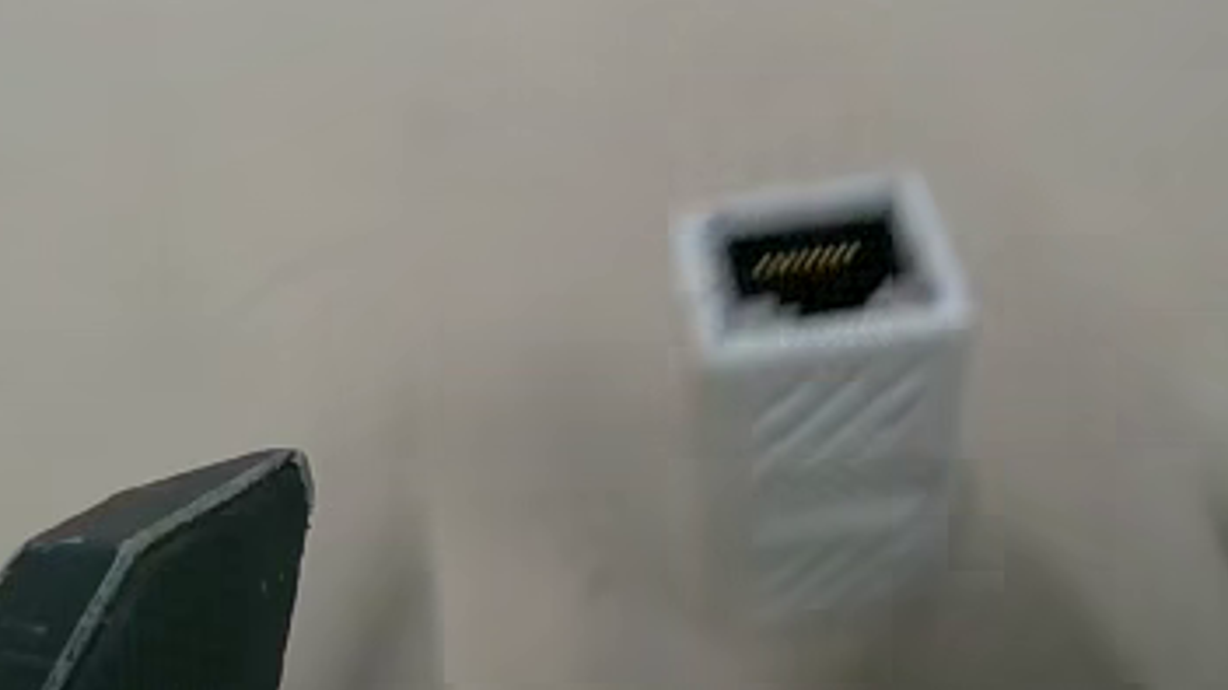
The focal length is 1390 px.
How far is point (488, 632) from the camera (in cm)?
11.6
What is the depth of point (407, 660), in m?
0.115
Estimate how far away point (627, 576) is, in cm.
11.9
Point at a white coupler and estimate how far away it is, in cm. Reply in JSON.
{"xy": [823, 394], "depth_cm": 10.1}
